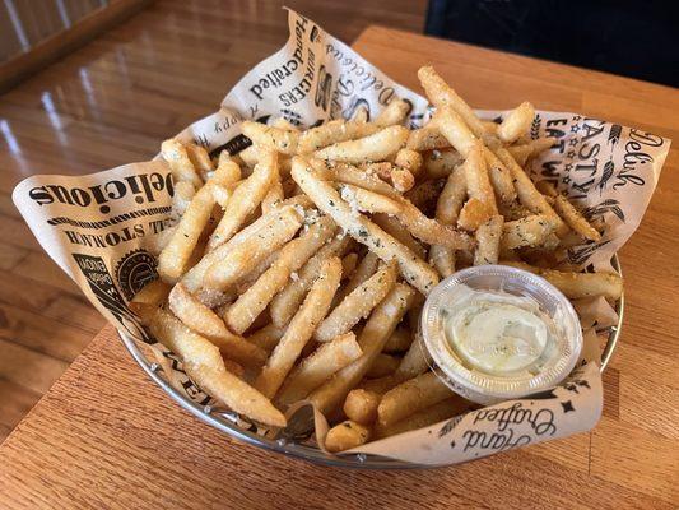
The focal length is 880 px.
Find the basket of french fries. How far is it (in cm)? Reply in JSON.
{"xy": [356, 256], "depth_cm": 40.1}
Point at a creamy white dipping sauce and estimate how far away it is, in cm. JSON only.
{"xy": [498, 333], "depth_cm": 36.8}
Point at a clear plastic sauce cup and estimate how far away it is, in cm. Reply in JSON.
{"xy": [500, 333], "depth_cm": 36.8}
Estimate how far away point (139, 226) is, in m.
0.422
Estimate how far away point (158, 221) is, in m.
0.431
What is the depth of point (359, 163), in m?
0.415
